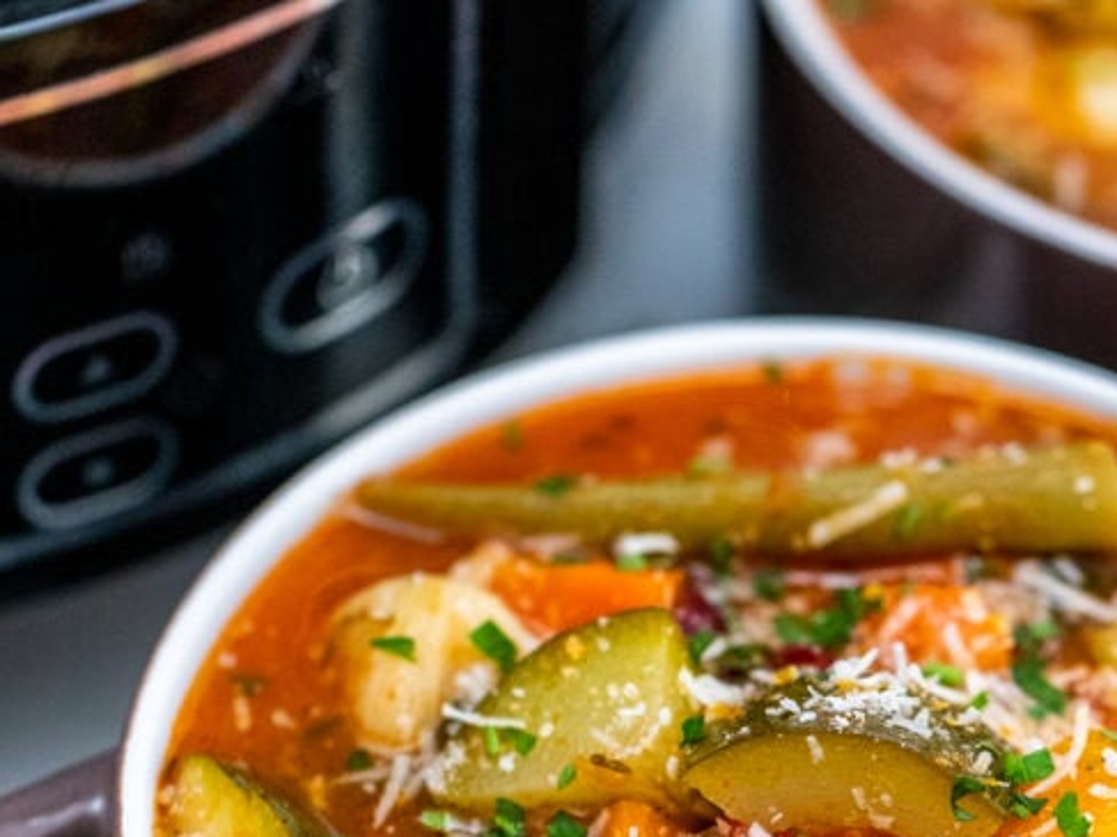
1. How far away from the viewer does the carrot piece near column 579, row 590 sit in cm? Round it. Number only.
46
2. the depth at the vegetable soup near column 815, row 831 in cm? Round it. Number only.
43
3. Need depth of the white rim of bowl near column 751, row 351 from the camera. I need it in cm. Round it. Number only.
49
